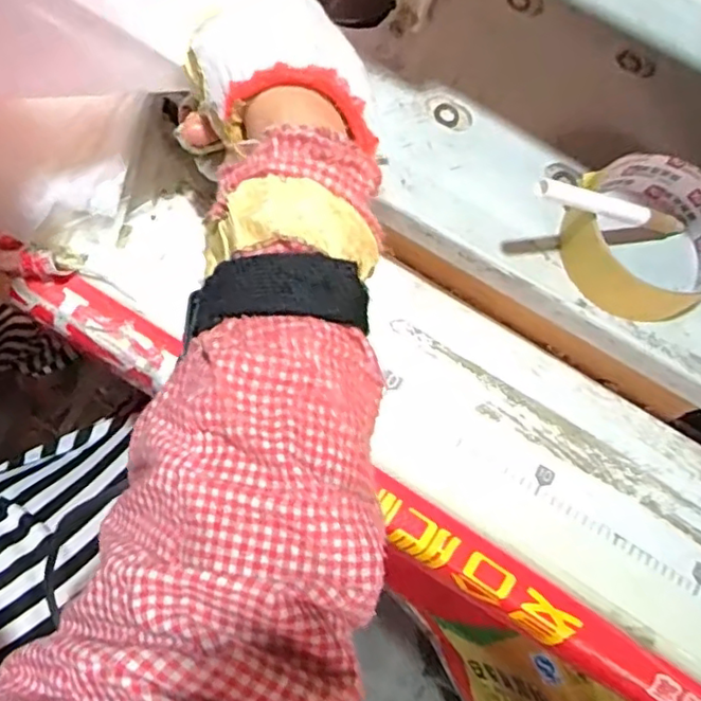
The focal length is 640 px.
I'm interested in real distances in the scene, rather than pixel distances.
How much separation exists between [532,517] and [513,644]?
0.977 ft

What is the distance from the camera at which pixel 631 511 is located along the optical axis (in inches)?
14.89

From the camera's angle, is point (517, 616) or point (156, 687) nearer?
point (156, 687)

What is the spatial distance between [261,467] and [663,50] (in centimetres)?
37.9

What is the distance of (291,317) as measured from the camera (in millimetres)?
219

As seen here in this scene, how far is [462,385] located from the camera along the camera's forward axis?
1.261 feet

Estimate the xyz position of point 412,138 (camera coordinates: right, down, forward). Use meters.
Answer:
(0.032, -0.114, 0.371)

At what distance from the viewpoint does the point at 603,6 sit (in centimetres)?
43.9

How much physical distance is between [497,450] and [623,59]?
0.246m

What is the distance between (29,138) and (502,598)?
13.60 inches

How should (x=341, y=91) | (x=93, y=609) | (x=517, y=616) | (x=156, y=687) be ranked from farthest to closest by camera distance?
(x=517, y=616)
(x=341, y=91)
(x=93, y=609)
(x=156, y=687)

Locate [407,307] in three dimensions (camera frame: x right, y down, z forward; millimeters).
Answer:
(32, -24, 392)

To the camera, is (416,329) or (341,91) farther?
(416,329)

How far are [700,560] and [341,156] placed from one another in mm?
304

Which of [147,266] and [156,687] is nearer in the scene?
[156,687]

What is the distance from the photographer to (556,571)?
0.352 metres

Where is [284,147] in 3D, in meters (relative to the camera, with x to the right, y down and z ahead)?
(-0.025, -0.073, 0.239)

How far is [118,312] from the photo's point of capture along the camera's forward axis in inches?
13.74

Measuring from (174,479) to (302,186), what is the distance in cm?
11.0

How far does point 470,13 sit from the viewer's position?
0.413 m

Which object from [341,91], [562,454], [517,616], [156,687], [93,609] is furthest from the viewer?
[562,454]

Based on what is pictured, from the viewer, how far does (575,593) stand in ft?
1.149

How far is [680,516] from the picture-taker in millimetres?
383
